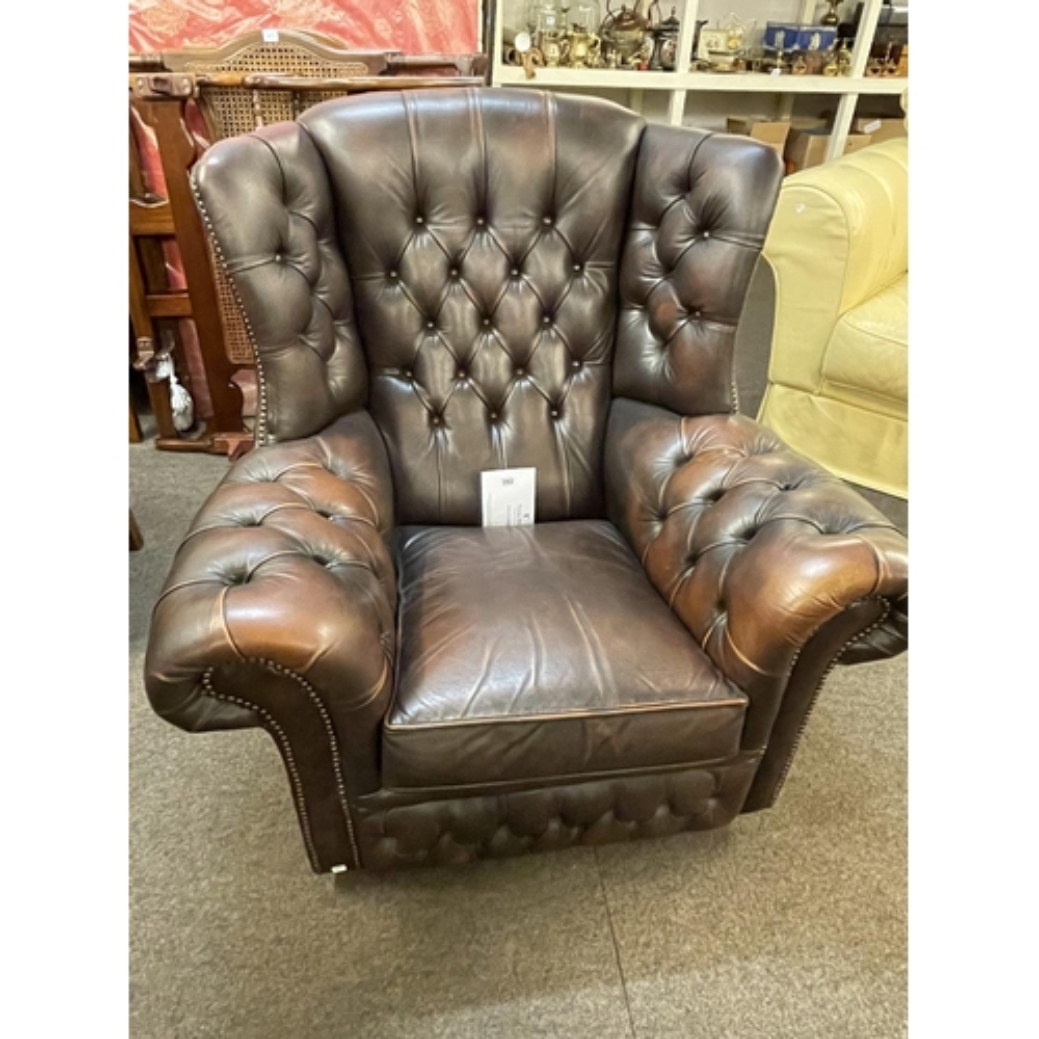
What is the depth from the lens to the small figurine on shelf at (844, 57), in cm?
301.6
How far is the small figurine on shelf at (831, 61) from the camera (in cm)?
300.0
